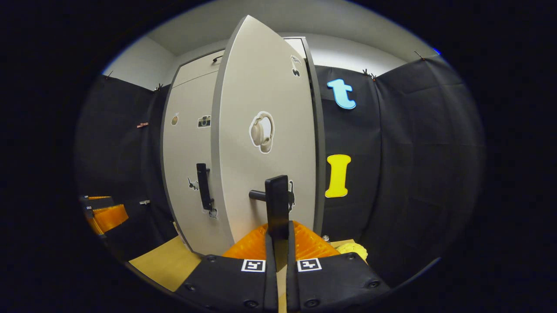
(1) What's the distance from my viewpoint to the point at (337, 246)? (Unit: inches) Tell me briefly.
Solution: 23 inches or so.
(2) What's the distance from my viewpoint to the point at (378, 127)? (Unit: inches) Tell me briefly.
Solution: 34 inches or so.
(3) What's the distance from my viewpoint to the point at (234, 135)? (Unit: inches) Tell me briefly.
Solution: 5 inches or so.
